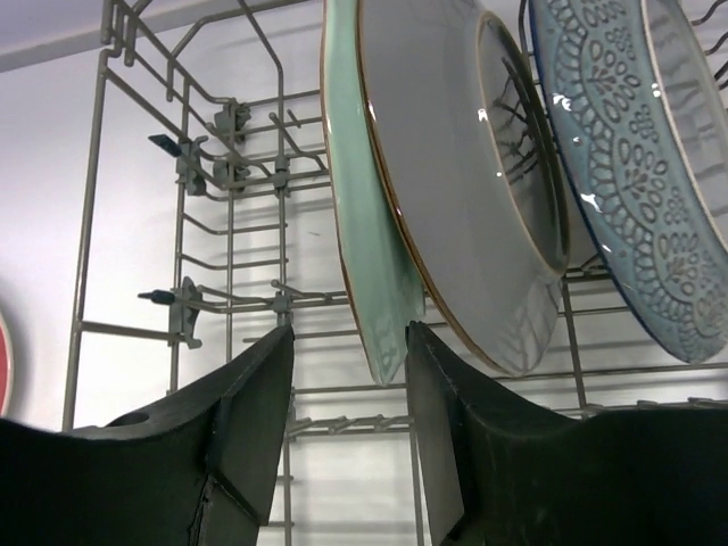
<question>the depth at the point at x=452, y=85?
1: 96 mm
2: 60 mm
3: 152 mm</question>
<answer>3</answer>
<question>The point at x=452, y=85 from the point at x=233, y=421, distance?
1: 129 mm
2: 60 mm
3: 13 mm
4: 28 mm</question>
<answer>1</answer>
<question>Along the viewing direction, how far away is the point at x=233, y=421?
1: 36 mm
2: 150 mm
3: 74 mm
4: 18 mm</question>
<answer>3</answer>
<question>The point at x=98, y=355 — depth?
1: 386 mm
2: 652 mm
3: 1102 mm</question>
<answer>1</answer>
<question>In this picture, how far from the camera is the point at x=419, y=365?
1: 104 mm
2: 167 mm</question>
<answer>1</answer>
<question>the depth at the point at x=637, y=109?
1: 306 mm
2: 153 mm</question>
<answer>2</answer>
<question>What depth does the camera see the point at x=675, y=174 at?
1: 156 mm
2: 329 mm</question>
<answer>1</answer>
